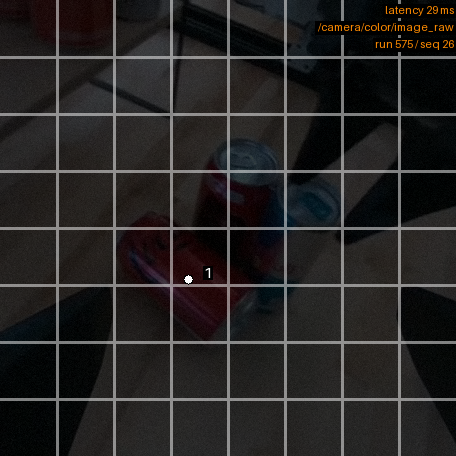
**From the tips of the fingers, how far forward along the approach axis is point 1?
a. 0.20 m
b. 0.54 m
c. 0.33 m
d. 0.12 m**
a

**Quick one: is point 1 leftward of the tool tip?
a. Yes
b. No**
a

